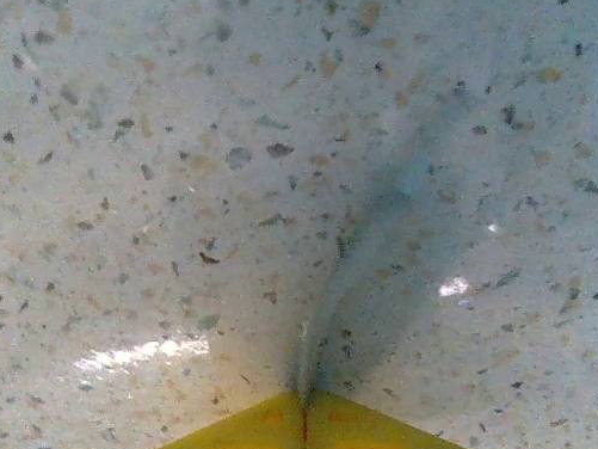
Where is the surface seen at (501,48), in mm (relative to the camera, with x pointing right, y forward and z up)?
(29, 68, 25)

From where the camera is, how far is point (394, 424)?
74 mm

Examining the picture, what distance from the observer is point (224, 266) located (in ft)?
0.27

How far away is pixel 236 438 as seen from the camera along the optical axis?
7.1cm

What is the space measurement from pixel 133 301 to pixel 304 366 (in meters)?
0.03

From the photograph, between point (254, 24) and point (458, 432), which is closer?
point (254, 24)

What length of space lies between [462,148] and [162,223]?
0.05 meters

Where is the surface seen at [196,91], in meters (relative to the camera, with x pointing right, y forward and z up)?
(-0.015, 0.071, 0.020)

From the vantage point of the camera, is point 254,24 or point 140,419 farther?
point 140,419

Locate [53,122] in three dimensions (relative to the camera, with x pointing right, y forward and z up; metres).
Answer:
(-0.038, 0.073, 0.016)

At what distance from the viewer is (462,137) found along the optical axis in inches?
2.85

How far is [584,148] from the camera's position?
72 millimetres

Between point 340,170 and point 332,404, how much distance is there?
0.04 meters

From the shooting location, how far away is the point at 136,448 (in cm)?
9.7

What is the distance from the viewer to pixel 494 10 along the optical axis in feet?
0.22

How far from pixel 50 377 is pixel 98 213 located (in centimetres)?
3.8

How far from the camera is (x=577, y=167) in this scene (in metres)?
0.07

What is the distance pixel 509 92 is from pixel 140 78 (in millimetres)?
55

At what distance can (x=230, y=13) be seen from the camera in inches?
2.63

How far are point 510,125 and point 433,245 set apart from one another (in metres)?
0.02

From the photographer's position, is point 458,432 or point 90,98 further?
point 458,432
